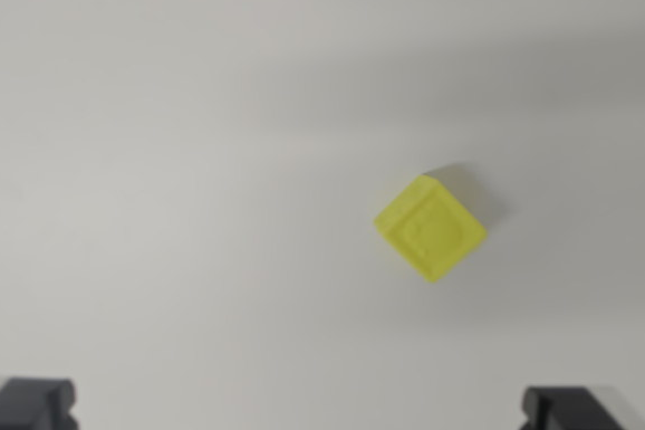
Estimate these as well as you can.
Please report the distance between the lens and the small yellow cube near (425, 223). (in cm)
Maybe 40.1 centimeters.
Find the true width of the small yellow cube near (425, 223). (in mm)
roughly 67 millimeters
